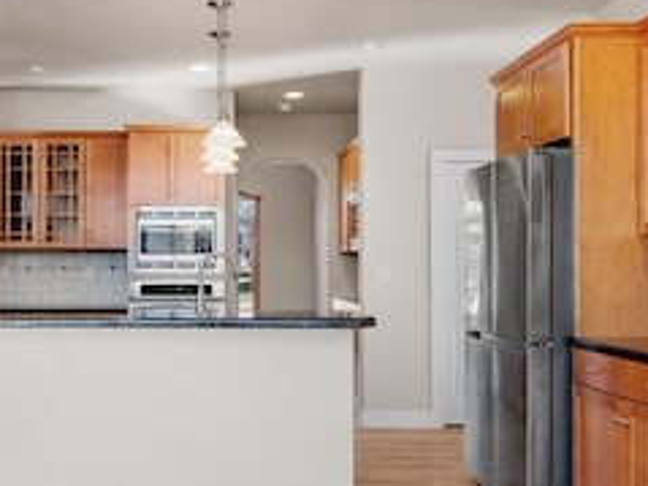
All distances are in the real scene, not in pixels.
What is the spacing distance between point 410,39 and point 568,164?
1.86 meters

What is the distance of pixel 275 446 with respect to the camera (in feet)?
7.61

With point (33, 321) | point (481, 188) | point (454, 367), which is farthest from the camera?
point (454, 367)

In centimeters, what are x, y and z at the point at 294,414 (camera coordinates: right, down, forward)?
(-9, 46, 233)

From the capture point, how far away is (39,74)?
6.12m

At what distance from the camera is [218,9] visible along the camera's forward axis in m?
4.62

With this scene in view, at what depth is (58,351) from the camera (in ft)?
7.37

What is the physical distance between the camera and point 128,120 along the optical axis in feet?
22.0

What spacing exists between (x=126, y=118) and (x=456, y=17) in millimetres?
2824

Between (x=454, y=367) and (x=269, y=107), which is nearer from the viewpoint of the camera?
(x=454, y=367)

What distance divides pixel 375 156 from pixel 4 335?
444 cm

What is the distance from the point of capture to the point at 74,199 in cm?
646

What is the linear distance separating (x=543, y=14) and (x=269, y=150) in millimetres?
3651

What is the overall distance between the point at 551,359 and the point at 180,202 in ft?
10.6

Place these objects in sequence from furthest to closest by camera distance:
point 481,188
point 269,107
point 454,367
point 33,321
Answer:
point 269,107 > point 454,367 > point 481,188 > point 33,321

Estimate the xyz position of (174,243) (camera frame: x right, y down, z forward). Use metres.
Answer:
(-1.14, 0.00, 6.34)

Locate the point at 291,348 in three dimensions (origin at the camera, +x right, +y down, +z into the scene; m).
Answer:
(-0.10, 0.29, 2.32)

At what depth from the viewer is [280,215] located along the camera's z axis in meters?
11.0

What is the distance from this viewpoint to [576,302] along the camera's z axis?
13.4 ft

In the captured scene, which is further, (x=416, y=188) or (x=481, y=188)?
(x=416, y=188)

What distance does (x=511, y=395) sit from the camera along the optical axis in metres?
4.28

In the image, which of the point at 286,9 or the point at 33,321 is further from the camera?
the point at 286,9

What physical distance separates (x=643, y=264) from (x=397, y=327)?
96.0 inches
